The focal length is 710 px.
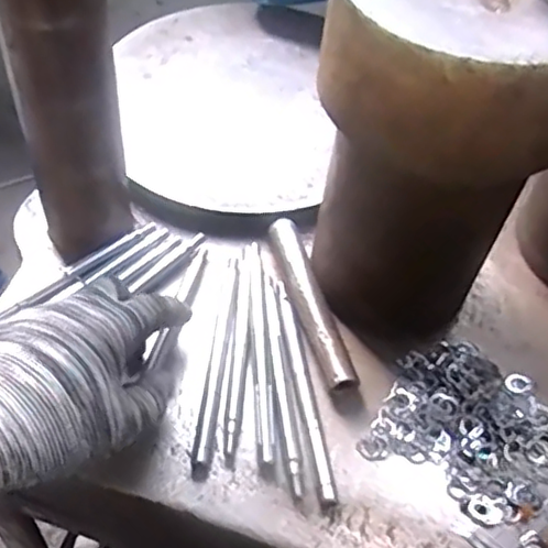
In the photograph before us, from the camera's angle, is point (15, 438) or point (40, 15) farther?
point (40, 15)

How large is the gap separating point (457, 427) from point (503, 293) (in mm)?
124

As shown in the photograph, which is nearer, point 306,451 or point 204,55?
point 306,451

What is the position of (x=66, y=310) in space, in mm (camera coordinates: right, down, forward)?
(-116, 21, 388)

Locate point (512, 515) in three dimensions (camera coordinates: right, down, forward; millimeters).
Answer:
(139, 143, 424)

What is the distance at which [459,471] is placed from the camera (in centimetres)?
43.9

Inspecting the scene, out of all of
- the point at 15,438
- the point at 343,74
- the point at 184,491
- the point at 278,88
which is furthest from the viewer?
the point at 278,88

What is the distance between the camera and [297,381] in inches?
18.25

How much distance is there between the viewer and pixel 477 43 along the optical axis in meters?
0.34

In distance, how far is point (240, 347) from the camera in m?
0.48

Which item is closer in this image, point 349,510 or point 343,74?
point 343,74

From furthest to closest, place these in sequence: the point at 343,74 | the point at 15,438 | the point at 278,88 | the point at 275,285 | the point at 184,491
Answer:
the point at 278,88 > the point at 275,285 > the point at 184,491 > the point at 343,74 > the point at 15,438

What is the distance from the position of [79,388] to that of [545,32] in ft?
0.91

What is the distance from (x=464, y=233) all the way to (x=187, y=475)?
22.6 centimetres

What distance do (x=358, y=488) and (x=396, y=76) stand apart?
23.2cm

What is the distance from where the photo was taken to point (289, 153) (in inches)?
22.34

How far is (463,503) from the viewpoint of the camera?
0.43 m

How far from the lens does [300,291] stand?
1.639 feet

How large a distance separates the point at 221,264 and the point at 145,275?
0.06 m

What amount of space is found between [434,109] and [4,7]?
229mm

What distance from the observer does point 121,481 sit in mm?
412

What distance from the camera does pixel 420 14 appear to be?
34.9cm

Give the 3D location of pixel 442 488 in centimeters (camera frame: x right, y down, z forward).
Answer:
(10.1, 13.0, 43.3)
